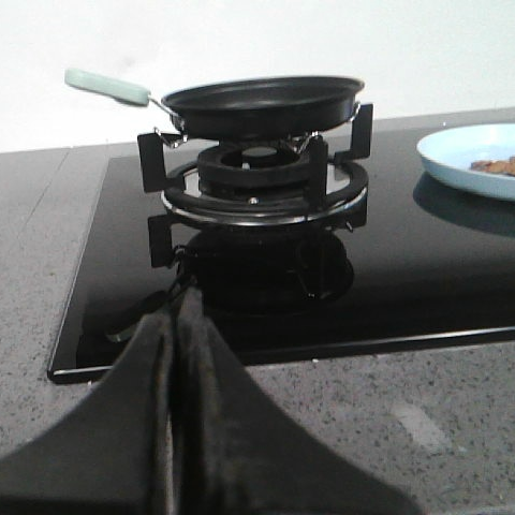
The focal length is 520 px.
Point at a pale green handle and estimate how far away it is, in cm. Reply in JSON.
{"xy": [132, 93], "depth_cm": 39.9}
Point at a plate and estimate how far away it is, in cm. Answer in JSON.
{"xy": [450, 150], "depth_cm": 49.6}
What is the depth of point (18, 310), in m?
0.32
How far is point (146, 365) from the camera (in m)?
0.09
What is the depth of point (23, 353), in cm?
27.8
